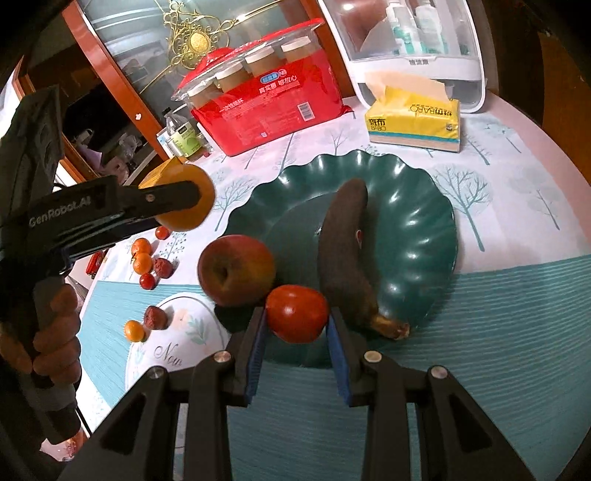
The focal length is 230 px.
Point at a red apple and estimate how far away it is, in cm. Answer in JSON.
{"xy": [236, 269], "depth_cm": 16.9}
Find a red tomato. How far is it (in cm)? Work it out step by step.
Location: (297, 312)
Opposite edges: (267, 312), (328, 316)
Apparent span = √((328 - 267)² + (316 - 312)²) = 61 px
Real span ≈ 3.1 cm
Distance = focal length × real span / apparent span = 230 × 3.1 / 61 = 11.7 cm
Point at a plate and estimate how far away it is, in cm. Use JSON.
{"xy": [425, 229], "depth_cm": 16.9}
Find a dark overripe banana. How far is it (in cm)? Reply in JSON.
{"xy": [345, 255], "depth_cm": 16.5}
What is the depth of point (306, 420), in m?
0.14
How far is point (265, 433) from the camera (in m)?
0.14
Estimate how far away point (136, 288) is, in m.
0.34
